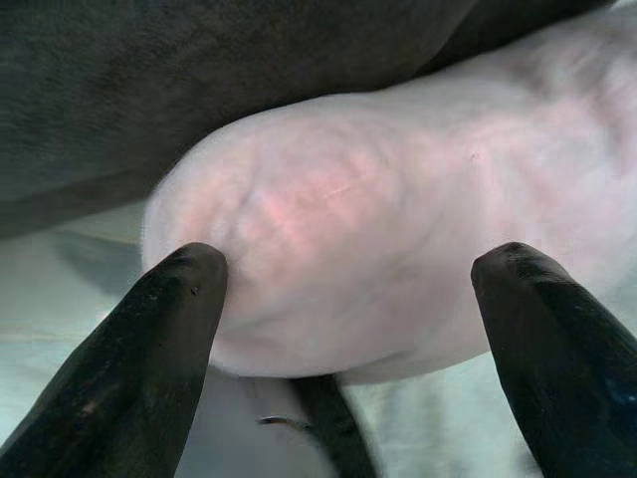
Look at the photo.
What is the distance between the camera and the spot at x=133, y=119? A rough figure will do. 6 inches
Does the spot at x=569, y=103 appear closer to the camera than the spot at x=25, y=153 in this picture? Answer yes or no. No
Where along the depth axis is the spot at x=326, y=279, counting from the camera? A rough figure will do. 5 inches
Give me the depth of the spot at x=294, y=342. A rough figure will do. 5 inches
